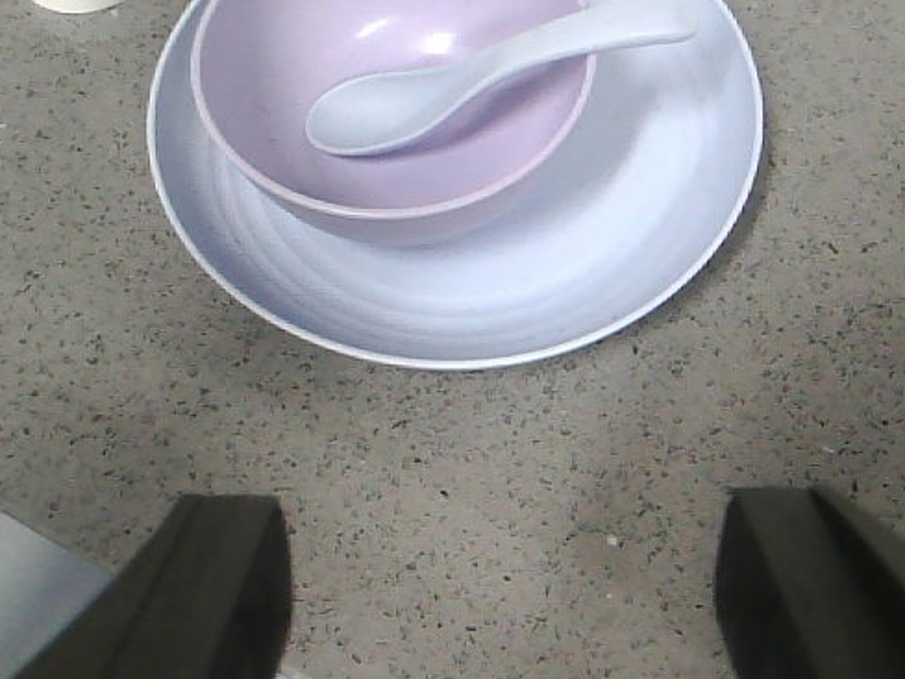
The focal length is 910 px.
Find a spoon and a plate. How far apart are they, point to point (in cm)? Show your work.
Spoon: at (378, 111), depth ≈ 35.6 cm
Plate: at (641, 195), depth ≈ 34.6 cm
Gap across the image ≈ 10.6 cm
Depth gap = 35.6 - 34.6 = 1.0 cm
Total distance = √(gap across the image² + depth gap²) = √(10.6² + 1.0²) = 10.6 cm
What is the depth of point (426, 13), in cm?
36.4
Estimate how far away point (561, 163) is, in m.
0.353
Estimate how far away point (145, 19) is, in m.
0.398
